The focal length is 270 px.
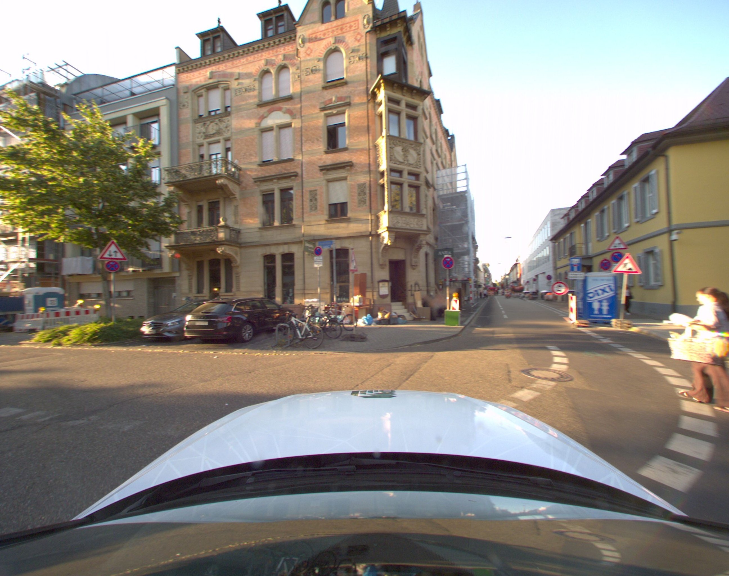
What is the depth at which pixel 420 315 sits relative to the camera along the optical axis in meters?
14.5

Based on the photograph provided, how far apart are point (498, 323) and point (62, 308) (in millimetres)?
23879

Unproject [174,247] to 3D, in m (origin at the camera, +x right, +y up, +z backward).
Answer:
(-11.39, 2.26, -15.91)

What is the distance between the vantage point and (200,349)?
8.29 meters

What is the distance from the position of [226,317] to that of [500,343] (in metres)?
8.30

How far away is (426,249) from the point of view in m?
16.7

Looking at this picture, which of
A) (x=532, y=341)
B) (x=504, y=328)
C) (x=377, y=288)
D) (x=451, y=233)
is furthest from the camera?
(x=451, y=233)

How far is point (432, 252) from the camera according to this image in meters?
18.3

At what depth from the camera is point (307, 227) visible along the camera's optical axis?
49.6 ft

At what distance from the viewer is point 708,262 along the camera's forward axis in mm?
11718

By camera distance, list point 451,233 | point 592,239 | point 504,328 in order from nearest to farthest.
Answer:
point 504,328, point 451,233, point 592,239

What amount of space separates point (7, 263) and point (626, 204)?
40746mm

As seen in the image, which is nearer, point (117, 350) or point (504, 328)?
point (117, 350)

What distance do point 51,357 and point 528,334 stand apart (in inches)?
577

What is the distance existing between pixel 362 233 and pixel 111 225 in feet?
33.8

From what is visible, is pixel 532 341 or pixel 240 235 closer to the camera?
pixel 532 341

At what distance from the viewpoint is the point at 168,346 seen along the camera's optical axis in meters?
9.05

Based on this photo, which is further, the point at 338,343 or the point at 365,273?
the point at 365,273

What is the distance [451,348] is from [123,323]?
13.1 m

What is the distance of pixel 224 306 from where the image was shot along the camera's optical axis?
8.75 meters

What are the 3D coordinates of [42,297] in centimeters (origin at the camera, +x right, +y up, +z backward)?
(-1768, -58, -1473)

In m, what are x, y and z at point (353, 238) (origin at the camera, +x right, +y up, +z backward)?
(-0.84, 2.50, -14.39)

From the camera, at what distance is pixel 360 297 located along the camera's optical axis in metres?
13.6
